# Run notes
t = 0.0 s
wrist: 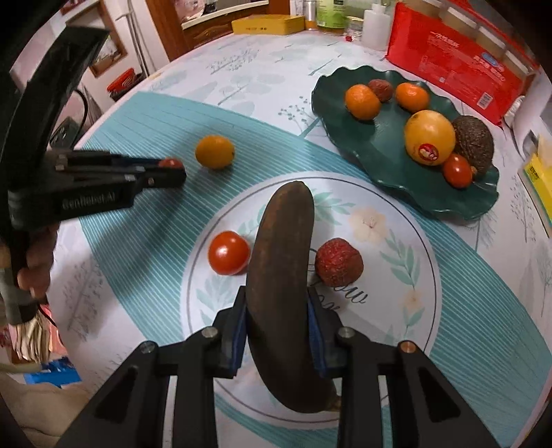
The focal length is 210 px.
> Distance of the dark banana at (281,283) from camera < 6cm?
No
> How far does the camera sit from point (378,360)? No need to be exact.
The camera is 6cm from point (378,360).
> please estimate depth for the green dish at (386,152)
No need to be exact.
Somewhere near 17cm.
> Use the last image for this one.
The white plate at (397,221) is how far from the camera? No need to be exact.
About 15cm.
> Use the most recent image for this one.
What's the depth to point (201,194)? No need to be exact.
The camera is 18cm from point (201,194).
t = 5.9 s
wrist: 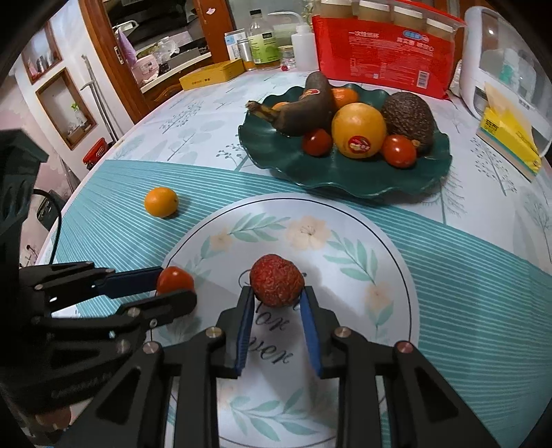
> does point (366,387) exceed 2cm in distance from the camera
Yes
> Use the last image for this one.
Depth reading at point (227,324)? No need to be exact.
About 9cm.
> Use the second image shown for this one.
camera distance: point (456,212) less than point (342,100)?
Yes
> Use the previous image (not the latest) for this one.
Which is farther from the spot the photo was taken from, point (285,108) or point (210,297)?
The more distant is point (285,108).
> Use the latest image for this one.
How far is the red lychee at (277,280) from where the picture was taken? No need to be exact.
Somewhere near 11cm.
